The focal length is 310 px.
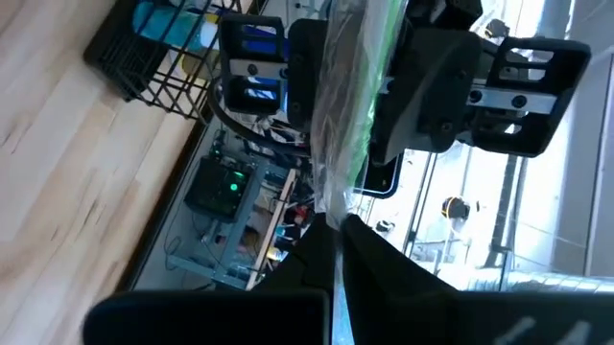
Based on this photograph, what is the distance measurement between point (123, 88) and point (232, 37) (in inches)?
8.01

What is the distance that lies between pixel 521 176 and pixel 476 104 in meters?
3.906

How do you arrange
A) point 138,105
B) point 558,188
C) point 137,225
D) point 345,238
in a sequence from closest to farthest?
1. point 345,238
2. point 138,105
3. point 137,225
4. point 558,188

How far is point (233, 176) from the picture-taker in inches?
119.91

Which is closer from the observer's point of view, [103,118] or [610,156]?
[103,118]

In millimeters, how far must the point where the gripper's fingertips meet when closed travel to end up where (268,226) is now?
3151

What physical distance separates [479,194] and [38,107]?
4.114 meters

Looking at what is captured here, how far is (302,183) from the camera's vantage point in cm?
360.4

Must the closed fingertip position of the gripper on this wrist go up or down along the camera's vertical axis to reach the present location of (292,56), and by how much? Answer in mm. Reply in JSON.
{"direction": "up", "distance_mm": 78}

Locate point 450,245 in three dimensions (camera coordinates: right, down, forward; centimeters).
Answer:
(174.9, 87.5, 374.3)

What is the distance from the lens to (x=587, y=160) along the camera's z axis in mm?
2977

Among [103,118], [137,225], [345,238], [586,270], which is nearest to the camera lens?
[345,238]

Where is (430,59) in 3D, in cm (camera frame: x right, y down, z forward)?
(5.0, -4.6, 12.4)

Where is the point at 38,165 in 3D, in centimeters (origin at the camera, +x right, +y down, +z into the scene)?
(-23.4, -0.7, 27.0)

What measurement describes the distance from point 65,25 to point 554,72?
33.8 cm

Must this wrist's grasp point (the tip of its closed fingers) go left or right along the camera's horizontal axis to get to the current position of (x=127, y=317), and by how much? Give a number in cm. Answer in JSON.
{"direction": "left", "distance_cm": 3.1}

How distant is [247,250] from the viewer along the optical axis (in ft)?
10.365

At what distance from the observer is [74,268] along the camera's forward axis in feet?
1.191

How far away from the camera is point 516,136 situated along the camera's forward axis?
16.5cm

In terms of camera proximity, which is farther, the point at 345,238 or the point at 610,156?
the point at 610,156

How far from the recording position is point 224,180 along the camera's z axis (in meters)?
3.023

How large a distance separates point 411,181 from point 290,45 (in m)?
4.461

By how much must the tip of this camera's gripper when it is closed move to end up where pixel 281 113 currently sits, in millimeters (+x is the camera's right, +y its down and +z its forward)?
(-26, -56, 85)

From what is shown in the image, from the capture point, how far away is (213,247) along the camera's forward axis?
3281 mm

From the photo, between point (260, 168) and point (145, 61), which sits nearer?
point (145, 61)

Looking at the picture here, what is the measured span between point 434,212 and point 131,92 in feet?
13.796

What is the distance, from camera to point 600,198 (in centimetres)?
278.5
